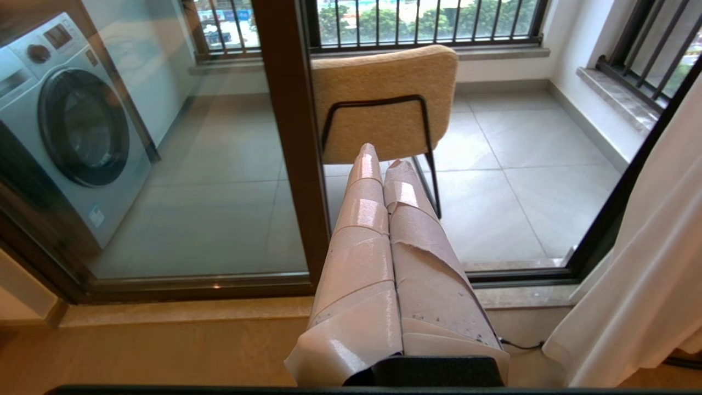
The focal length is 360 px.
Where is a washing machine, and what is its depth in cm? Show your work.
Position in the image: (79, 144)
Endpoints: (16, 39), (129, 207)
Size in pixels = √((129 - 16)² + (207 - 39)²) = 202 px
Actual size ≈ 48.5 cm
Distance = focal length · actual size / size in pixels = 360 · 48.5 / 202 = 86.4 cm
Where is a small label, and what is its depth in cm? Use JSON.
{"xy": [96, 215], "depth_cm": 108.7}
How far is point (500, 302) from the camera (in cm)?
132.8
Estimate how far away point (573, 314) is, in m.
1.082
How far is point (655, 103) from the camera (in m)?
1.676
